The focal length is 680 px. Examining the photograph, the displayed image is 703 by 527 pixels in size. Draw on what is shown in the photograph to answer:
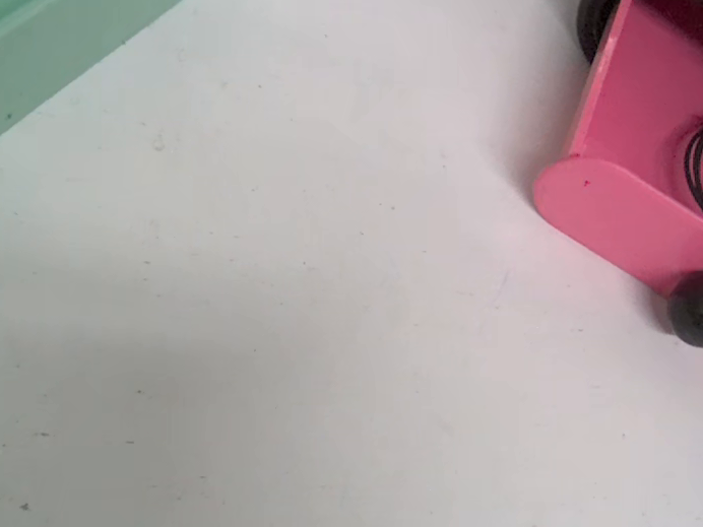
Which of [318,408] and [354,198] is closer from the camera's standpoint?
[318,408]

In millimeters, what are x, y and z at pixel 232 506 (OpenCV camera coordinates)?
(-39, 75, 220)

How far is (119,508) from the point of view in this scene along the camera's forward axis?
8.27 inches

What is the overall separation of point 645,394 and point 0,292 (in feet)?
0.84

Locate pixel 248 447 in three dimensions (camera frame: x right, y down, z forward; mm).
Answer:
(-35, 59, 230)

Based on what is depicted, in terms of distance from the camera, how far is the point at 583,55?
373 millimetres

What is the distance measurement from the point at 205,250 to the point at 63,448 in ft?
0.27

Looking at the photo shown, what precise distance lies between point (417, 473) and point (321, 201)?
0.11 meters

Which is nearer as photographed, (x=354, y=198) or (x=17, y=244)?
(x=17, y=244)

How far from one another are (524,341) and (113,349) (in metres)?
0.16

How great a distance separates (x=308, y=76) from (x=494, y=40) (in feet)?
0.35

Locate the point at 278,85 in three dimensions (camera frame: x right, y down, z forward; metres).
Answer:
(-0.030, -0.068, 0.298)

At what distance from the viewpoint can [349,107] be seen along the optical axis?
306 millimetres

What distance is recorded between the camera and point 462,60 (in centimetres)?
34.1

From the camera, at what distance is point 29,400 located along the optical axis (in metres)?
0.22

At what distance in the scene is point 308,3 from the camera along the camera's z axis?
0.32 metres

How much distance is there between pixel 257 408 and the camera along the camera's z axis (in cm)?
23.6

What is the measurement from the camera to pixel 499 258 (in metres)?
0.30

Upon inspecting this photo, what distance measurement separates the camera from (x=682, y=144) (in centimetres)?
35.0

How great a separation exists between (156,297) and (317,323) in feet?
0.19
